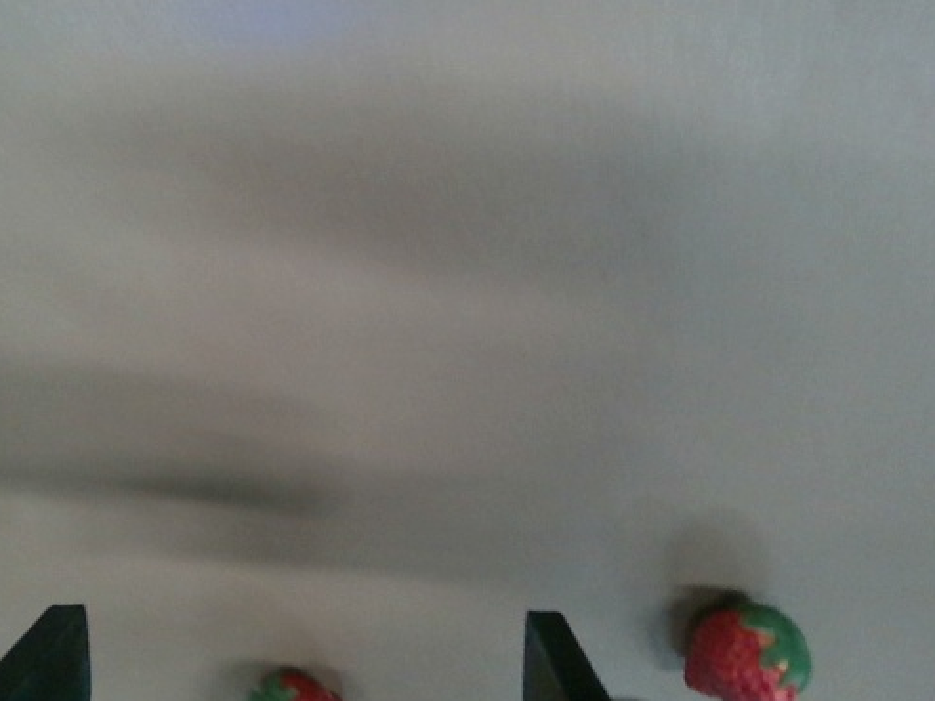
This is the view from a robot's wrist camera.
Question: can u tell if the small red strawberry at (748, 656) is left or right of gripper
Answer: right

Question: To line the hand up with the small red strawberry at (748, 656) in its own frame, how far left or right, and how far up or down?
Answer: right 12.6 cm / down 3.6 cm

